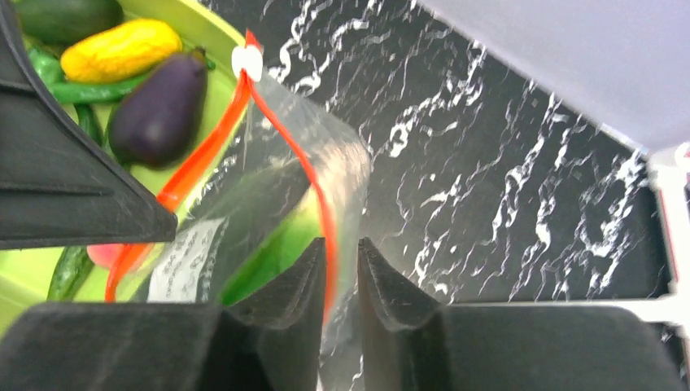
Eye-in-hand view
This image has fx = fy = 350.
nearer the camera, point column 147, row 57 or point column 412, row 30:
point column 147, row 57
farther from lens, point column 553, row 347 or point column 665, row 339:
point column 665, row 339
point column 553, row 347 / point column 206, row 36 distance (millimetres):
426
depth at point column 206, row 36 (millimetres):
375
depth reading for point column 548, row 167 (millimetres):
458
point column 665, row 339 → point column 147, row 57 length (millimetres):
704
